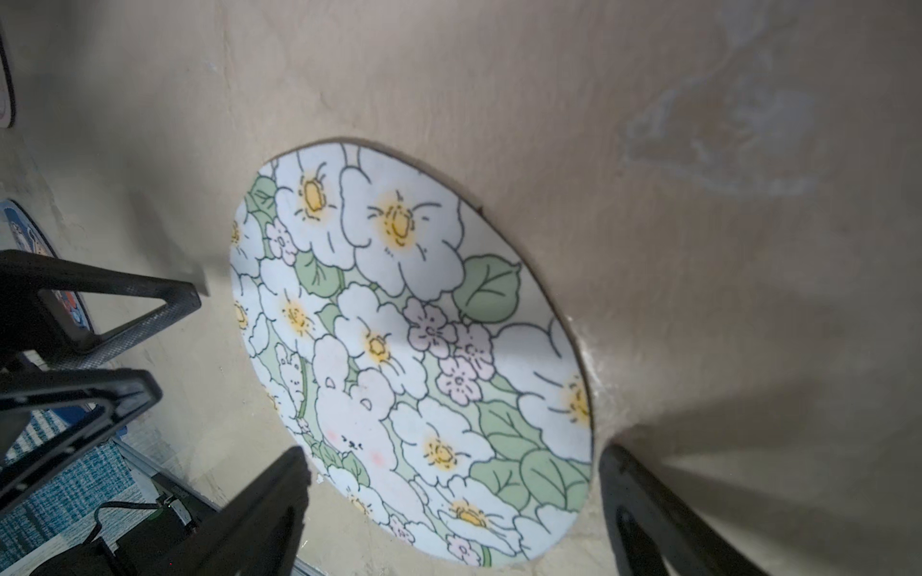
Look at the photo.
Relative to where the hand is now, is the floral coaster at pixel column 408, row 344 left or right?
The floral coaster at pixel column 408, row 344? left.
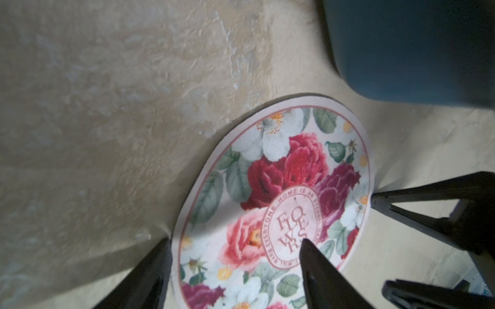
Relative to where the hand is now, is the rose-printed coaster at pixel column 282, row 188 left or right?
The rose-printed coaster at pixel column 282, row 188? right.
